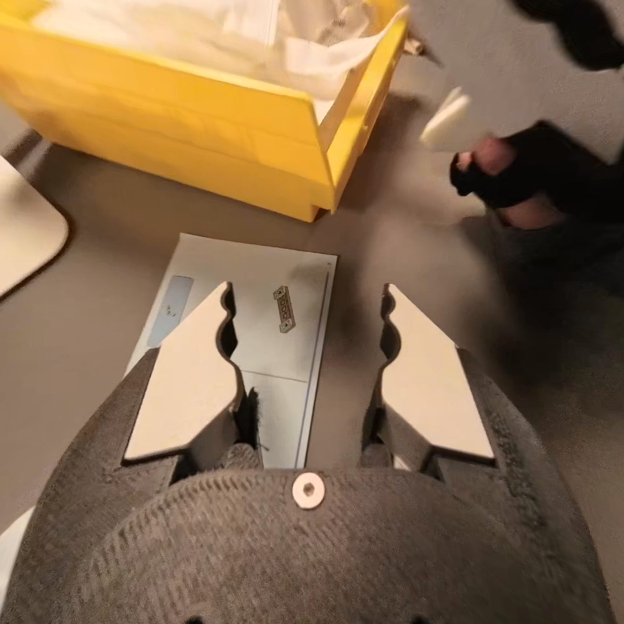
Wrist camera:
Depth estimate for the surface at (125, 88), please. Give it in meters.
0.147
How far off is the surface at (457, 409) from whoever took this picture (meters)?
0.070
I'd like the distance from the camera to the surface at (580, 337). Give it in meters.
0.184
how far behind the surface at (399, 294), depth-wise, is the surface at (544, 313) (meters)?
0.069
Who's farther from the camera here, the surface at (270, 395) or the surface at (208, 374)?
surface at (270, 395)
